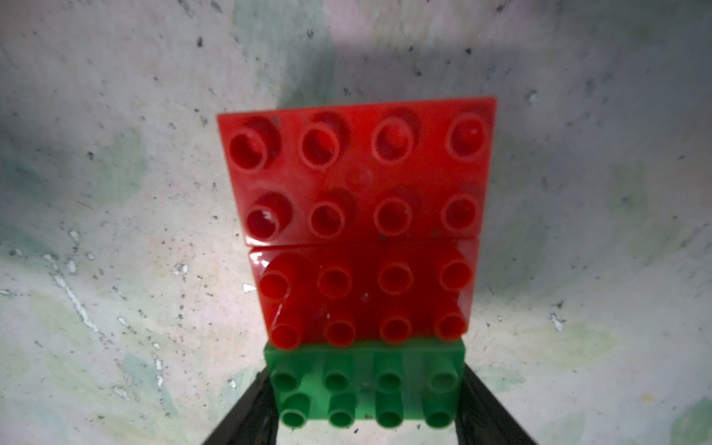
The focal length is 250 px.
[request] Distance from camera to the surface at (99, 427): does it exceed 0.3 meters?
[reply] no
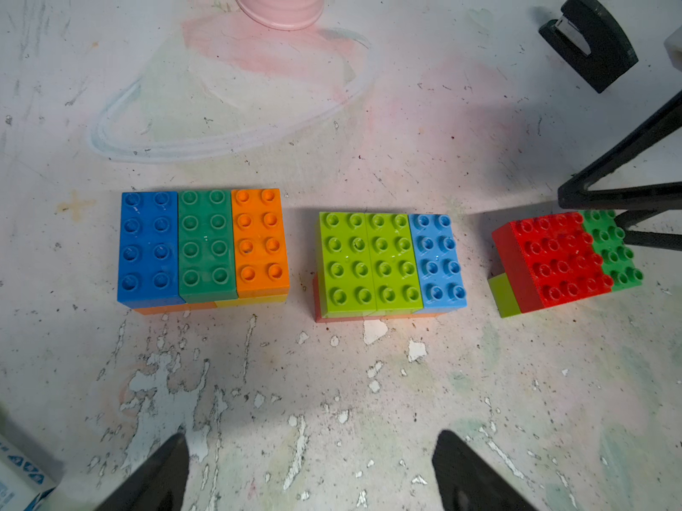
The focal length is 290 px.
[request] Distance from camera to the surface at (284, 153): does it exceed 0.32 meters?
[reply] no
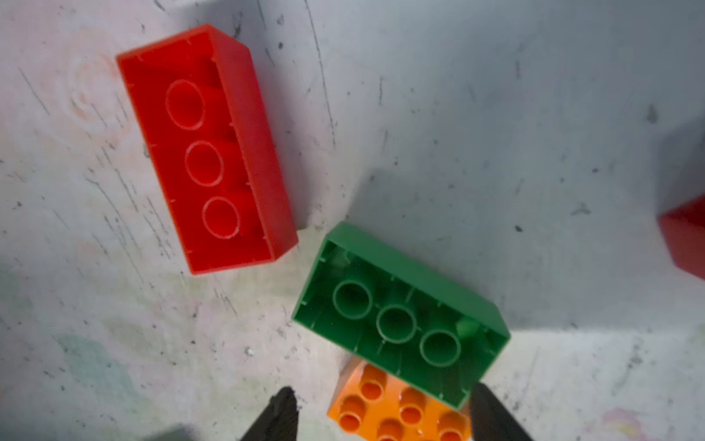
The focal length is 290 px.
[request] Distance from camera to the surface at (33, 150): does it exceed 0.093 meters?
[reply] yes
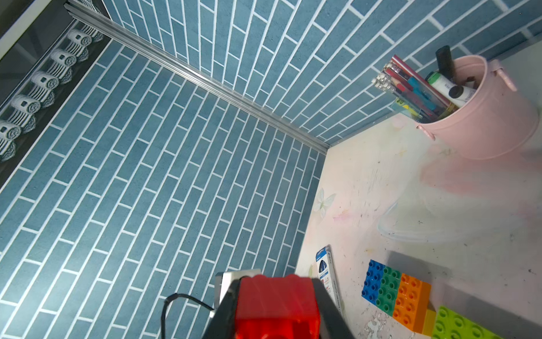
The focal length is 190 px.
[request] Distance from camera to the surface at (107, 155): does it exceed 1.1 meters?
[reply] no
